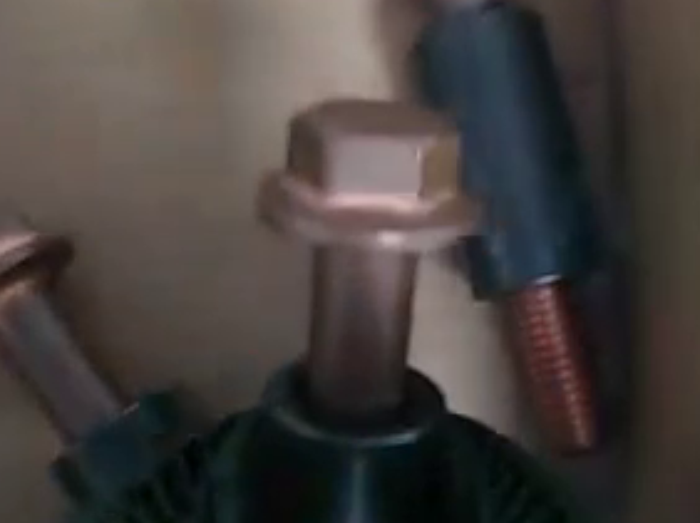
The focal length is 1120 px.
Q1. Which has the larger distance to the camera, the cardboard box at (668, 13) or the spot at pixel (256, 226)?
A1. Out of the cardboard box at (668, 13) and the spot at pixel (256, 226), the one further from the camera is the spot at pixel (256, 226).

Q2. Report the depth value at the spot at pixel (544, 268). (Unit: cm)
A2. Looking through the camera, the spot at pixel (544, 268) is about 13.8 centimetres away.

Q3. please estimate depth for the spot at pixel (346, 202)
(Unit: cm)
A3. Along the camera's viewing axis, the spot at pixel (346, 202) is 9.4 centimetres out.

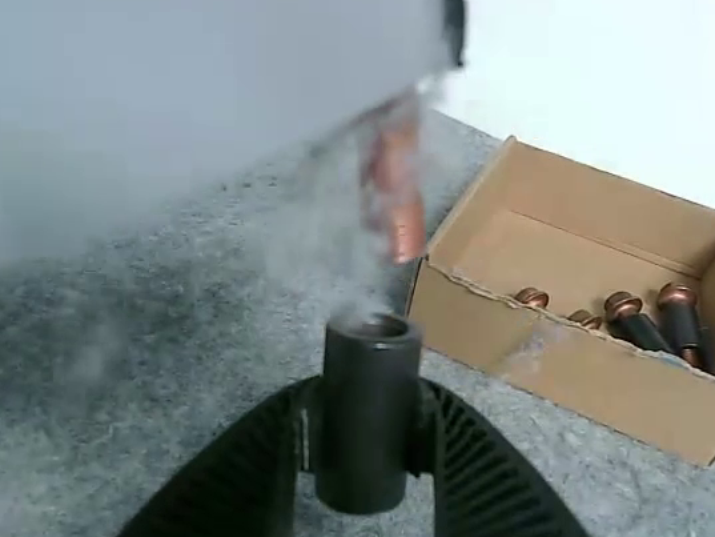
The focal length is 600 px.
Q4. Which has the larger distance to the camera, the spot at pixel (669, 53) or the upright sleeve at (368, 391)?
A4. Out of the spot at pixel (669, 53) and the upright sleeve at (368, 391), the one further from the camera is the spot at pixel (669, 53).

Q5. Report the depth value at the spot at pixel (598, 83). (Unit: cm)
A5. Looking through the camera, the spot at pixel (598, 83) is about 42.8 centimetres away.

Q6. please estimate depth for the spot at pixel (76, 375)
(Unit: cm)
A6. Along the camera's viewing axis, the spot at pixel (76, 375) is 25.4 centimetres out.

